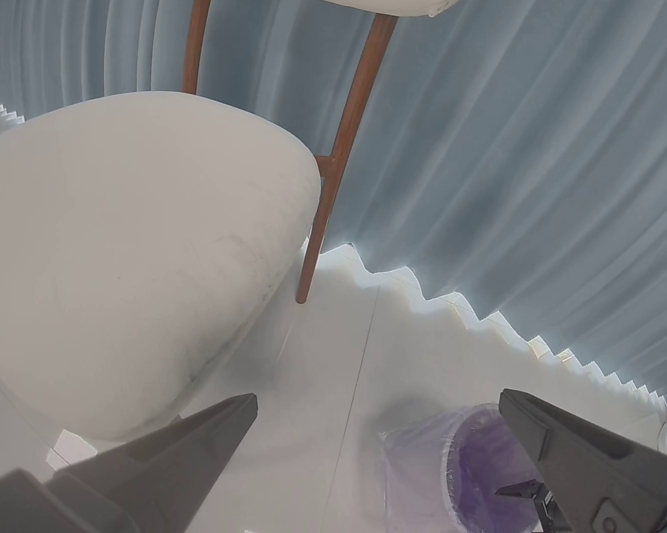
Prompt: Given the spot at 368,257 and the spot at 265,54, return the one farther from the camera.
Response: the spot at 368,257

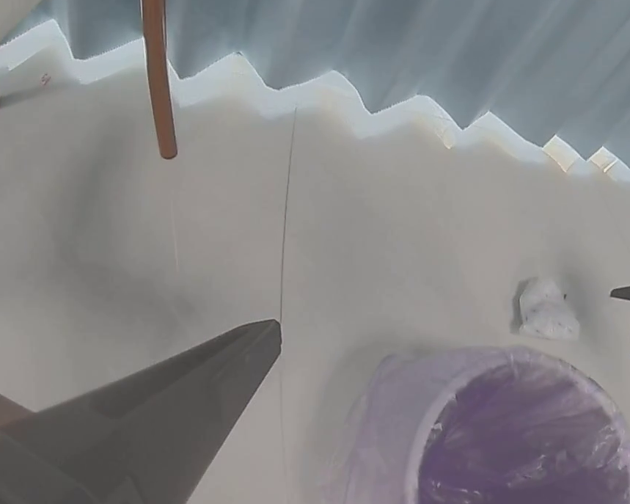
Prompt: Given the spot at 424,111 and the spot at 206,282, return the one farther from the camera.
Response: the spot at 424,111

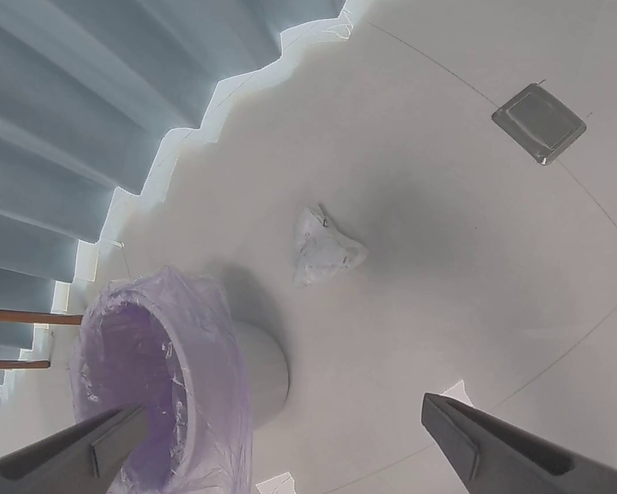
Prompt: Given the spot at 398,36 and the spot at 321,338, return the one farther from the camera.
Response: the spot at 398,36

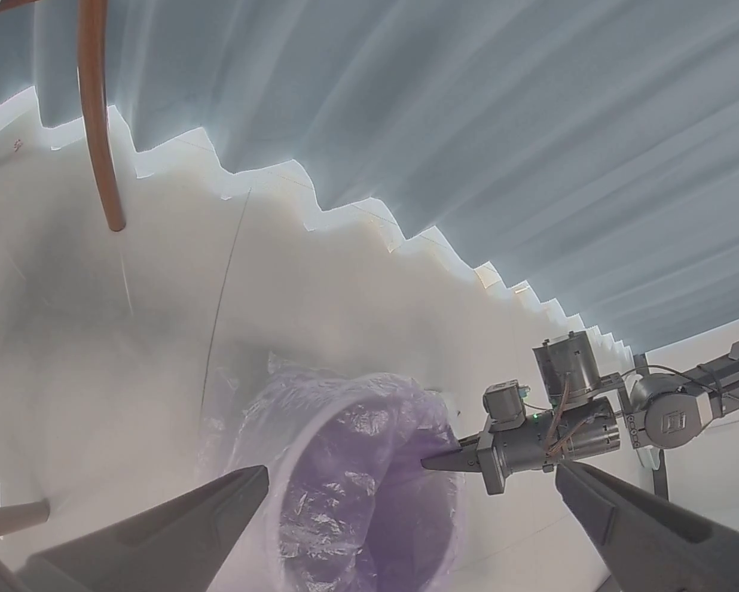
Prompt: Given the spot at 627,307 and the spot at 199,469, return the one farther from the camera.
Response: the spot at 627,307

